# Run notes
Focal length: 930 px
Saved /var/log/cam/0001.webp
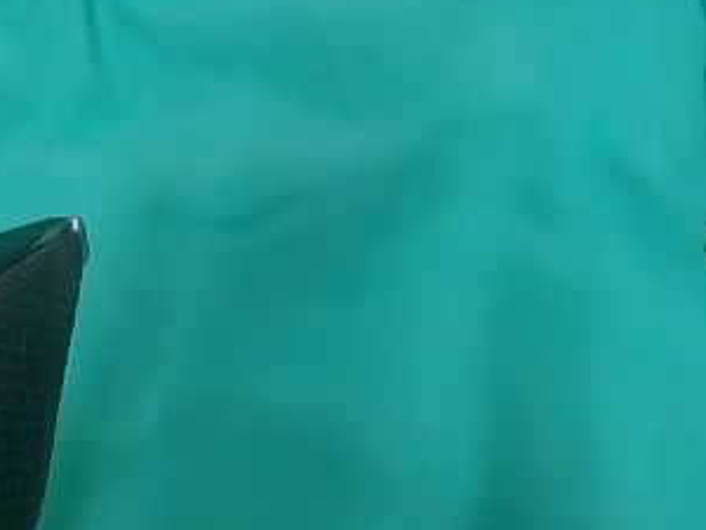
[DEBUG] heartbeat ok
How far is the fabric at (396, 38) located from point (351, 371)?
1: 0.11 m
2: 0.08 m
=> 2: 0.08 m
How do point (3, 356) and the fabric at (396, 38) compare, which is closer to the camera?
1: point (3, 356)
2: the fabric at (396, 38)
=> 1: point (3, 356)
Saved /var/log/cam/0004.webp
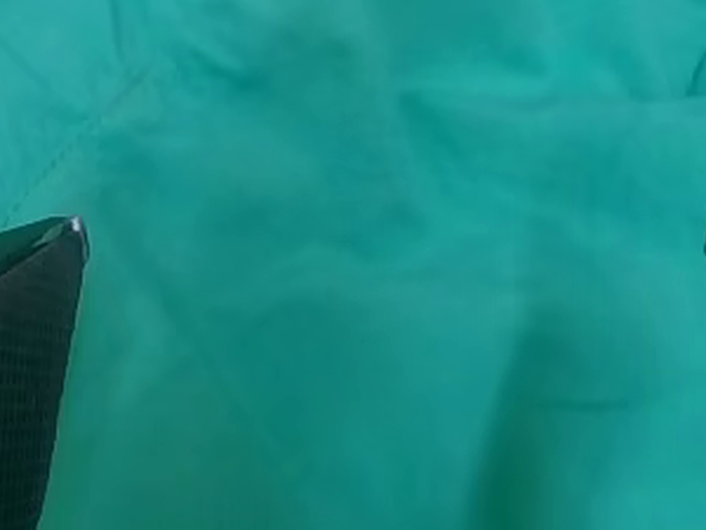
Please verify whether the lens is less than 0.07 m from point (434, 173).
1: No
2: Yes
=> 1: No
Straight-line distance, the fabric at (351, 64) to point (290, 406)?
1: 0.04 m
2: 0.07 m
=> 2: 0.07 m
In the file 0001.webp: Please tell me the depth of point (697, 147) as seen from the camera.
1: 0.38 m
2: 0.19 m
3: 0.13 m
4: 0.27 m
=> 2: 0.19 m
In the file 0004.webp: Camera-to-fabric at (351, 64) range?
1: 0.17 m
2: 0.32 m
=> 1: 0.17 m
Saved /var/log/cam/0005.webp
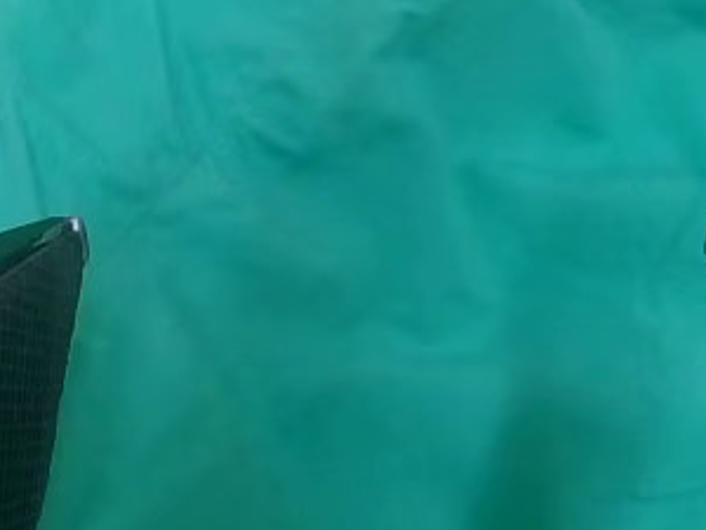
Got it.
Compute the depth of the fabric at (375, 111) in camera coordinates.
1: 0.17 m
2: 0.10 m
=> 1: 0.17 m
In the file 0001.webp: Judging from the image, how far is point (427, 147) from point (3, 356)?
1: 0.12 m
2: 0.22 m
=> 1: 0.12 m
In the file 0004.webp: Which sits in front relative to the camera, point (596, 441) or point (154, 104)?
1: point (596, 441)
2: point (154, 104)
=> 1: point (596, 441)
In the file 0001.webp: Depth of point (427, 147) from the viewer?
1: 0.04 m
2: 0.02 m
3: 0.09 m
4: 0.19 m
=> 4: 0.19 m
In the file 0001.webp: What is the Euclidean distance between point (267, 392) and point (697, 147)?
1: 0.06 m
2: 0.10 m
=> 2: 0.10 m
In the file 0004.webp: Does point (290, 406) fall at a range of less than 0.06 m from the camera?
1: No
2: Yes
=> 1: No
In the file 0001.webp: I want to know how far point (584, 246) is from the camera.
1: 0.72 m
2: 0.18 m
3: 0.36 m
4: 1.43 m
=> 2: 0.18 m
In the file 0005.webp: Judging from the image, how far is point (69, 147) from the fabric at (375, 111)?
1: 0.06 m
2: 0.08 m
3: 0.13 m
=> 1: 0.06 m
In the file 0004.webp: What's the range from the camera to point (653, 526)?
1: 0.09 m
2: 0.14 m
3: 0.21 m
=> 2: 0.14 m
